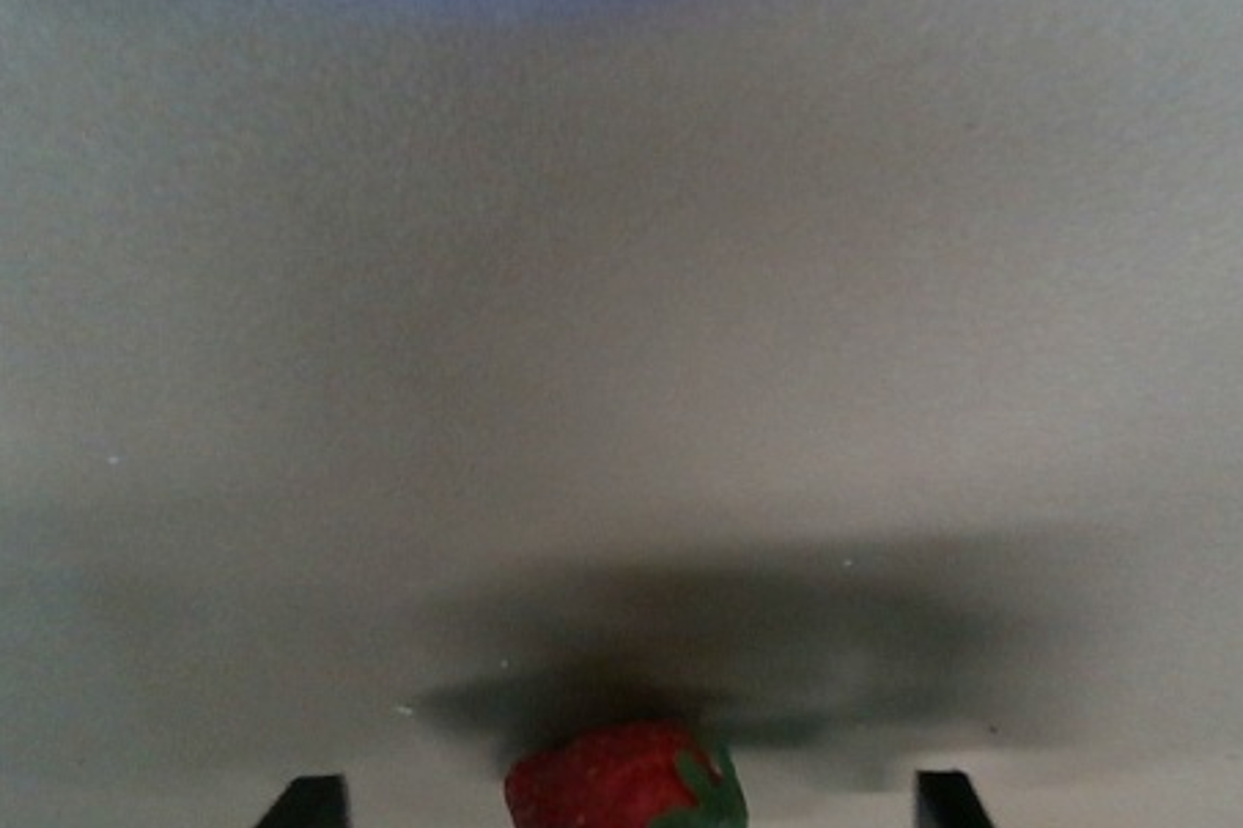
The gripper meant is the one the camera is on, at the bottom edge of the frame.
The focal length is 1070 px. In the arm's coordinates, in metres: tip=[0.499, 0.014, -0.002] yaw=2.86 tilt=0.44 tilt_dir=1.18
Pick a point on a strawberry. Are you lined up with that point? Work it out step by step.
Strawberry: at (626, 810)
Spot straight below the gripper: (634, 801)
Error right in the picture ~ 0.001 m
Error up in the picture ~ 0.016 m
Picture right, in the arm's axes = (cos(yaw), sin(yaw)) = (cos(2.86), sin(2.86)) = (-0.961, 0.278)
Picture up, in the arm's axes = (-sin(yaw), cos(yaw)) = (-0.278, -0.961)
Move = error right * picture right + error up * picture up = 0.001 * (-0.961, 0.278) + 0.016 * (-0.278, -0.961) = (-0.005, -0.015) m
New position = tip + move = (0.499, 0.014) + (-0.005, -0.015) = (0.494, -0.001) m
Distance to move = sqrt((-0.005)**2 + (-0.015)**2) = 0.016 m
Lined up (within 0.02 m)? 0.016 < 0.02, so yes
